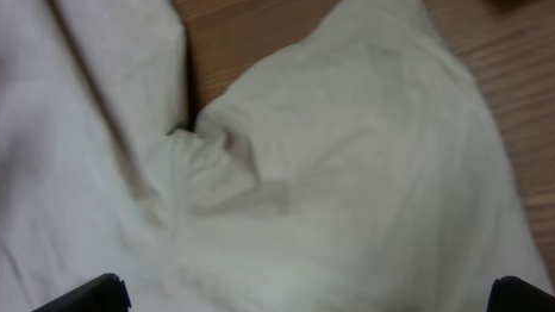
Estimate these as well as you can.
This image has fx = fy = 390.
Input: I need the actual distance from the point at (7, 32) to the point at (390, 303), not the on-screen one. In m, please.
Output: ~0.484m
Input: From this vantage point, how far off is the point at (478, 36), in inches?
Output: Roughly 11.4in from the viewpoint.
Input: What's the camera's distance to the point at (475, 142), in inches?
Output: It's about 11.0in away.
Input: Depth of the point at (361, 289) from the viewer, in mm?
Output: Somewhere near 295mm.
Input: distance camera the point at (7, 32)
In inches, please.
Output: Around 17.7in.
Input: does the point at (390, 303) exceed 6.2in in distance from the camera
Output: Yes
